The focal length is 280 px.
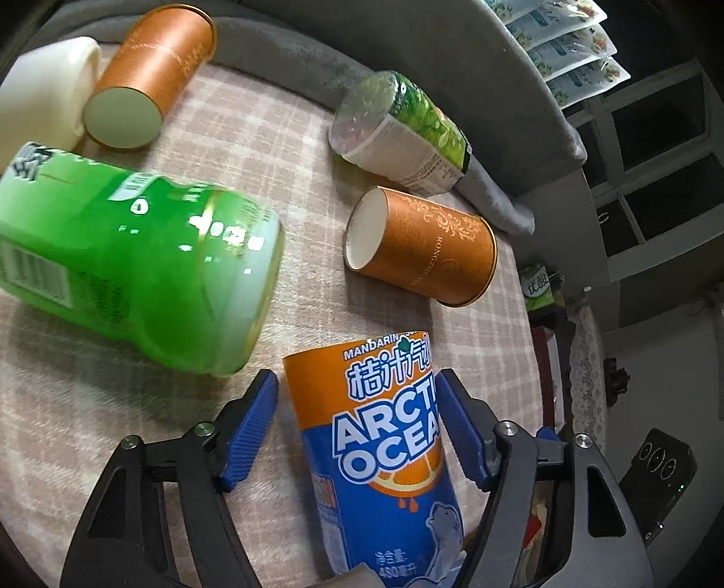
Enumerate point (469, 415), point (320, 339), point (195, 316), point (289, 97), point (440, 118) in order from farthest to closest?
point (289, 97)
point (440, 118)
point (320, 339)
point (469, 415)
point (195, 316)

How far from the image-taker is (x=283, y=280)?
0.486 ft

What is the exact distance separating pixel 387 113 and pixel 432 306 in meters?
0.150

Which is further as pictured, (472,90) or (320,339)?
(472,90)

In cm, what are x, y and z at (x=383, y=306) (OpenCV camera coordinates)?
(1.8, 0.4, 18.7)

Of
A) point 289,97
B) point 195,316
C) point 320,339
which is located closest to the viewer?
point 195,316

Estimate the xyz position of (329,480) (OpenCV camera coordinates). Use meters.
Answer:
(-0.010, 0.067, 0.087)

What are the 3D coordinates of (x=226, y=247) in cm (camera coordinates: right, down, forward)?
(-3.4, -1.4, 6.6)

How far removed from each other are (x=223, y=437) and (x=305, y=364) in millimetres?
40

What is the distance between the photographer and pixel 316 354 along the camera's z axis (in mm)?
96

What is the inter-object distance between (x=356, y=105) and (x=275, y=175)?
3.38 inches

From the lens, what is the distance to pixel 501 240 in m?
0.381

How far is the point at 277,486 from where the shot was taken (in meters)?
0.107

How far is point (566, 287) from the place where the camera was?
0.766 meters

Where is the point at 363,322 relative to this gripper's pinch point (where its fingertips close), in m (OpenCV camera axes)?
(0.004, -0.021, 0.042)

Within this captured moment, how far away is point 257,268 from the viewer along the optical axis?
2.78 inches

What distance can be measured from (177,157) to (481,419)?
0.197 metres

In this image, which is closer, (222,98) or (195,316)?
(195,316)

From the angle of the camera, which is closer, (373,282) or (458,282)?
(458,282)

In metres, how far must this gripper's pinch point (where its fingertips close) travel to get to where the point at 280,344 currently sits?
0.040

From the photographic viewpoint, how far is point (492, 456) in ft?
0.215

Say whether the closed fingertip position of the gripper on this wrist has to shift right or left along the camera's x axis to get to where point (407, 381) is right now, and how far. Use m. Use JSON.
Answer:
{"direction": "right", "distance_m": 0.018}

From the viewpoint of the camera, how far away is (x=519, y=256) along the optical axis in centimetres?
59.2

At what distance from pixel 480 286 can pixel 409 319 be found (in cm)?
5.6

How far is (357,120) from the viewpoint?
0.171m

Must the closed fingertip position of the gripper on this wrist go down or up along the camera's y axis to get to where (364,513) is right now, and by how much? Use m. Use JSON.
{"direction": "down", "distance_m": 0.041}

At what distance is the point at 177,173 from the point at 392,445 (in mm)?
170
